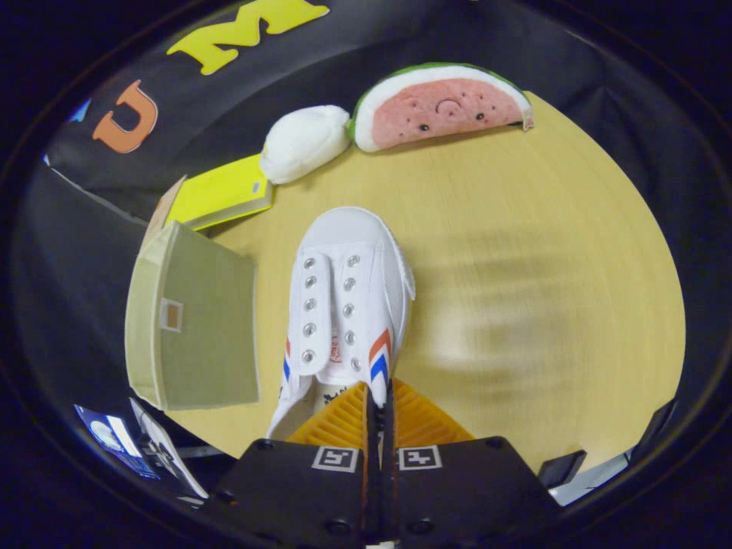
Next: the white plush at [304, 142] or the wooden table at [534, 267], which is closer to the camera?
the wooden table
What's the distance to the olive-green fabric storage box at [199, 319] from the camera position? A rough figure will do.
around 26 cm
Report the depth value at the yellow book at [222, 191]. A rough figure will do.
around 42 cm
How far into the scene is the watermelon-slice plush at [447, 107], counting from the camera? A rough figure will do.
around 25 cm
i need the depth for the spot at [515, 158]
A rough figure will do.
around 27 cm
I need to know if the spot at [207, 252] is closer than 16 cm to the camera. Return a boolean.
false
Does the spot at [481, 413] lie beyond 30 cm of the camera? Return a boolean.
false
